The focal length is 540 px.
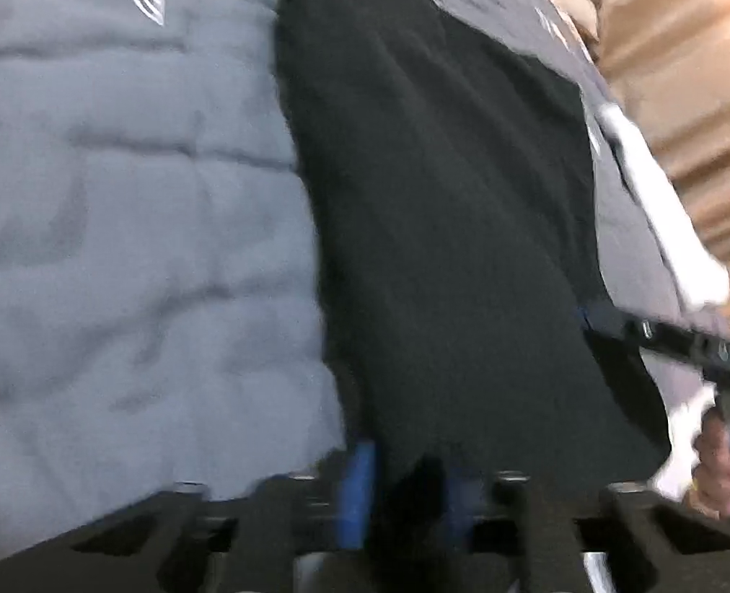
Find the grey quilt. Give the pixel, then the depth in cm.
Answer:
(32, 205), 12.9 cm

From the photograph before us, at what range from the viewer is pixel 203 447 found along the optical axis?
137mm

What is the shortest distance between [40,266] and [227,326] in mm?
60

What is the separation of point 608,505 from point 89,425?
0.389 ft

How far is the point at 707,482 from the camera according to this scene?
0.298 meters

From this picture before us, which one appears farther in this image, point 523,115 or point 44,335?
point 523,115

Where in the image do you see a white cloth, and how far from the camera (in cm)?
(660,205), 65.9 cm

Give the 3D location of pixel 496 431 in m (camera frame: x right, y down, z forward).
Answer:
(0.049, 0.051, 0.195)

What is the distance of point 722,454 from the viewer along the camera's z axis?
0.293 m

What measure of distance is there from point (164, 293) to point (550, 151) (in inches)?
11.50

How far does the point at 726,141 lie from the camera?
128.5 cm

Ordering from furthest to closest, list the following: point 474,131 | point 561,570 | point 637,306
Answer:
point 637,306 > point 474,131 > point 561,570

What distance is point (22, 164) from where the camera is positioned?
130 mm

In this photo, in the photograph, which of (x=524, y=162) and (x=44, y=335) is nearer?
(x=44, y=335)

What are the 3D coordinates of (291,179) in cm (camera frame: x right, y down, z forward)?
(-3.0, -4.7, 21.2)

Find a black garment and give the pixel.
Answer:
(443, 191)

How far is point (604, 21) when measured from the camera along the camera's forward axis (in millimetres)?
1547

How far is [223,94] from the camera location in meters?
0.205

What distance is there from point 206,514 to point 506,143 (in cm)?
27.7

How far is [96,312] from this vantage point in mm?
132
